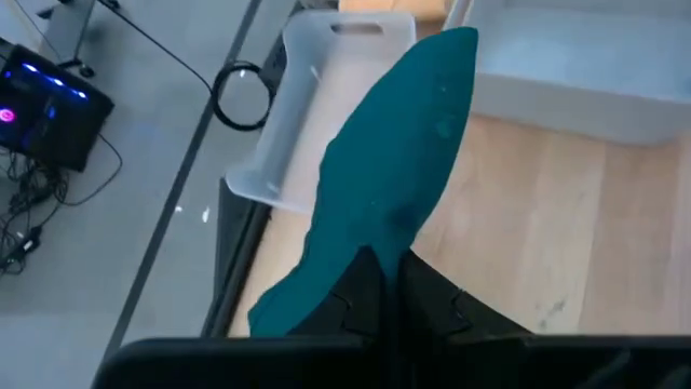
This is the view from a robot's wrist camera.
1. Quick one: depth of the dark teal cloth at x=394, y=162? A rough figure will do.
11 centimetres
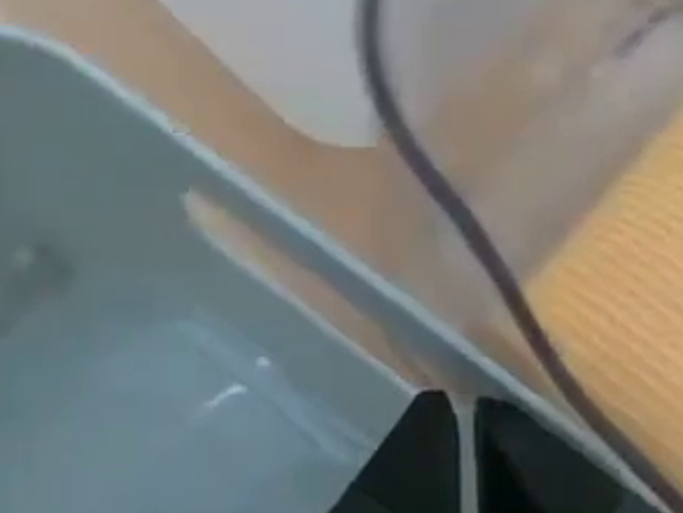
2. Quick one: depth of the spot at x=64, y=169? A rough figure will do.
16 centimetres
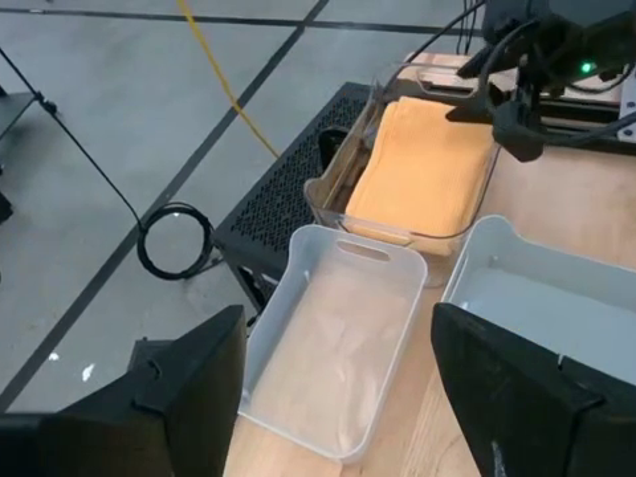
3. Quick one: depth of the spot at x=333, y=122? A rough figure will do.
106 centimetres
